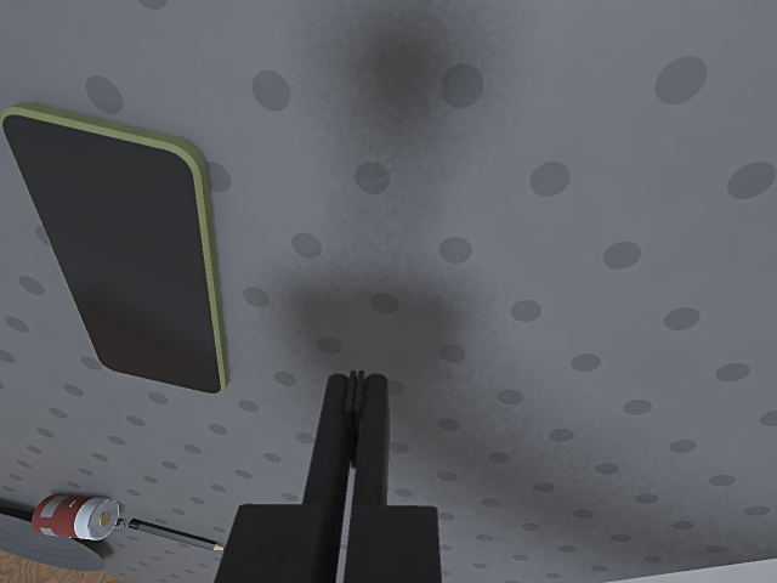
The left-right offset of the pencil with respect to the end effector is 0.203 metres left.
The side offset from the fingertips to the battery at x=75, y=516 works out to 0.266 metres left.
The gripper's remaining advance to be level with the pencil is 0.139 metres.
